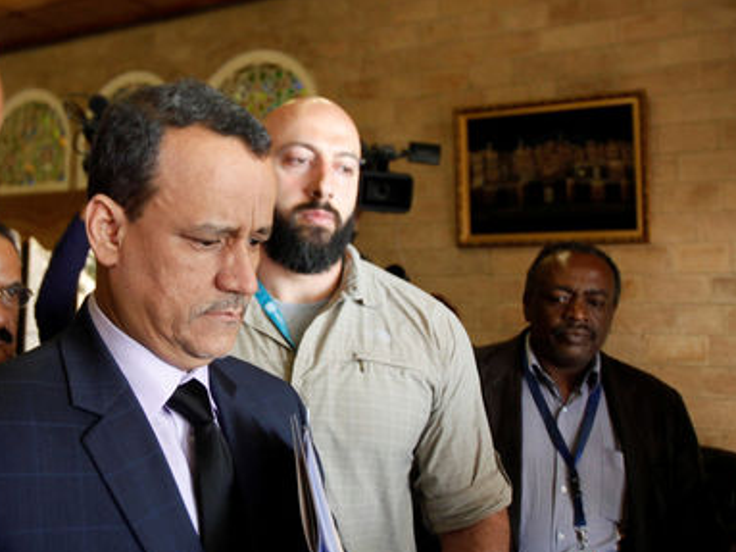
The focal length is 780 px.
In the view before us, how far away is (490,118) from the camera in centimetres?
546

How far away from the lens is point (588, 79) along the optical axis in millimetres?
5206

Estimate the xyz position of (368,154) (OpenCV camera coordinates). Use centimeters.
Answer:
(0, -50, 333)

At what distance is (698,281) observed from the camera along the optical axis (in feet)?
15.7

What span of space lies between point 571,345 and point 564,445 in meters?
0.42

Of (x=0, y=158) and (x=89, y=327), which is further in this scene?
(x=0, y=158)

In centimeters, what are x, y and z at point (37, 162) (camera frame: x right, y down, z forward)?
(-302, -101, 733)

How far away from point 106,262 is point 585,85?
14.4 ft

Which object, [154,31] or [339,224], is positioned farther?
[154,31]

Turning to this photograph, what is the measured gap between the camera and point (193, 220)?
1.46 metres

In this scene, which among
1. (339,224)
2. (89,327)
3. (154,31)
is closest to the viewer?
(89,327)

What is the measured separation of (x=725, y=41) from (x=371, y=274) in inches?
146

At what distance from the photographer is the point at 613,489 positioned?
9.19 feet

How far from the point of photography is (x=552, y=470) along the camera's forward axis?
2.84m

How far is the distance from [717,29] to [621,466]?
324 cm

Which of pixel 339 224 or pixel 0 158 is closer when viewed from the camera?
pixel 339 224

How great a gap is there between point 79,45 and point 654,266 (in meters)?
5.27

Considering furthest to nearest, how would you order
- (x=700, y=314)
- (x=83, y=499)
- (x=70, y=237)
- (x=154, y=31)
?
(x=154, y=31)
(x=700, y=314)
(x=70, y=237)
(x=83, y=499)

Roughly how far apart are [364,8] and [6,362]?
515cm

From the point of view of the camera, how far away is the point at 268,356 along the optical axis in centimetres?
204

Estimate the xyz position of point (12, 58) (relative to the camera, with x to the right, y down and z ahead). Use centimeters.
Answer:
(-328, -198, 751)

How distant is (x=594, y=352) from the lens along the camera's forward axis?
10.2 ft

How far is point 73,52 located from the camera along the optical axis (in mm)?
7170
